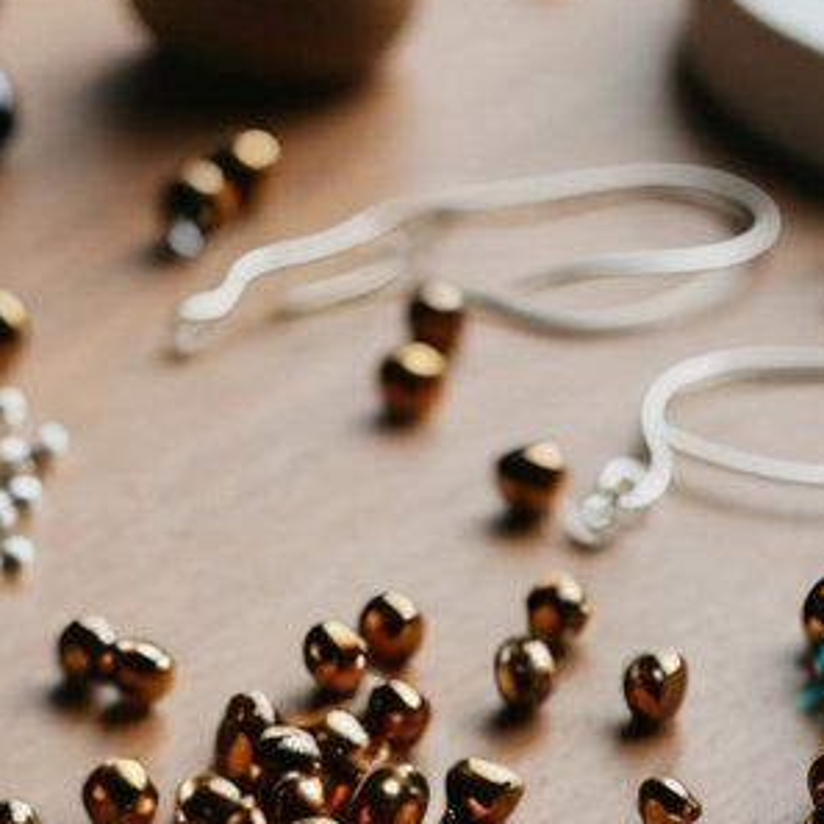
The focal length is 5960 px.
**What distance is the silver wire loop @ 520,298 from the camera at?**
The camera is separated from the silver wire loop @ 520,298 by 64.3 centimeters.

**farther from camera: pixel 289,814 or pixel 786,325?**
Comparing pixel 289,814 with pixel 786,325, the object at greater depth is pixel 786,325.

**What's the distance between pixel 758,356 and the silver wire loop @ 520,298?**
The direct distance between pixel 758,356 and the silver wire loop @ 520,298 works out to 2.9 centimeters.

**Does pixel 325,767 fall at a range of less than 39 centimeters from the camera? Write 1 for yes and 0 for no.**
0

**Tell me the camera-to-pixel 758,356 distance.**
Along the camera's viewing axis, pixel 758,356 is 63.0 centimeters out.

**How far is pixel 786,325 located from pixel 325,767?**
From pixel 786,325 to pixel 325,767 it is 10.8 centimeters.

